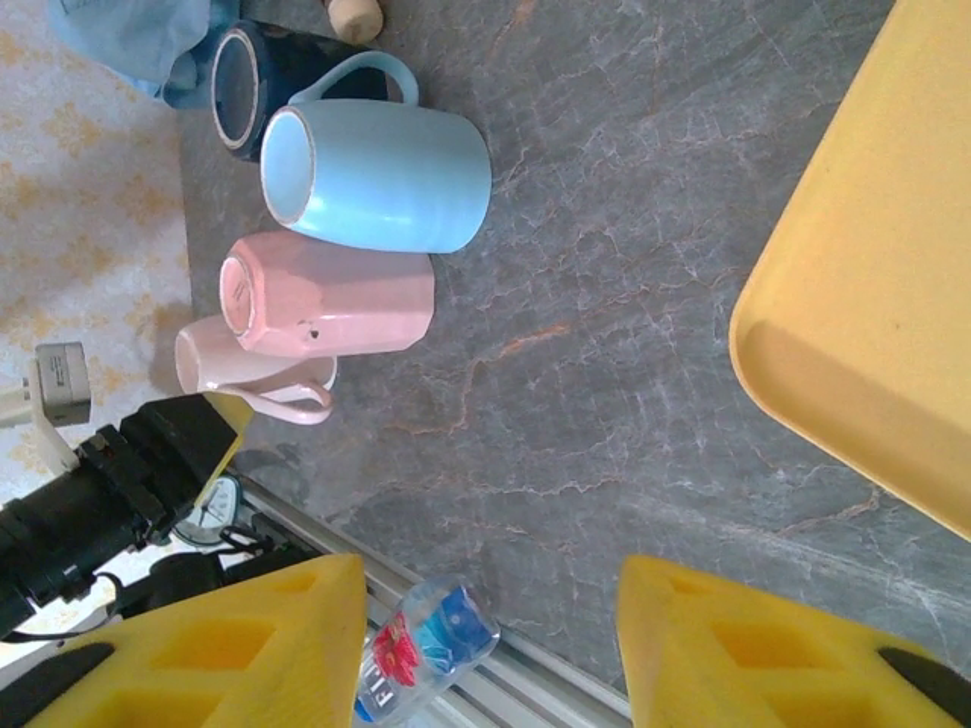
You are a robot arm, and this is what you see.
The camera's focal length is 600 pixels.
[request] Camera's-eye view: which sideways move, right or left, would carry the gripper clear of the handle seen at (372, 59)?
a: left
b: right
[reply] b
[request] Suppose a hand presses on the camera-view left side of the light blue mug seen at (358, 173) and shoves it sideways; will the light blue mug seen at (358, 173) go toward the gripper or away from the gripper?
a: toward the gripper
b: away from the gripper
[reply] a
